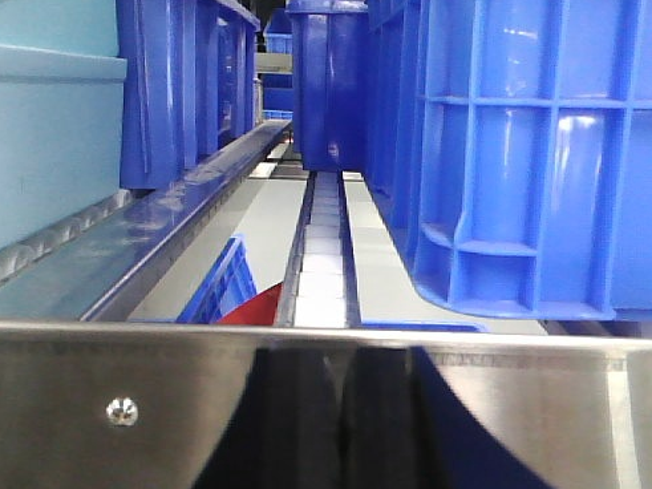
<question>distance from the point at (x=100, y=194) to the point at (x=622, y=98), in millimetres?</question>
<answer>354</answer>
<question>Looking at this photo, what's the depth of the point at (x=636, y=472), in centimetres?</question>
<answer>18.3</answer>
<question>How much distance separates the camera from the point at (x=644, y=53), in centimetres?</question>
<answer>23.8</answer>
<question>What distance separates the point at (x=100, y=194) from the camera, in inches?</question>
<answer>18.5</answer>
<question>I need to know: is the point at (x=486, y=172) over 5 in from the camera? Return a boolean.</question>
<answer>true</answer>
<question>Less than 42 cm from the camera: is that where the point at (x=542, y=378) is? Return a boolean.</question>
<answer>true</answer>
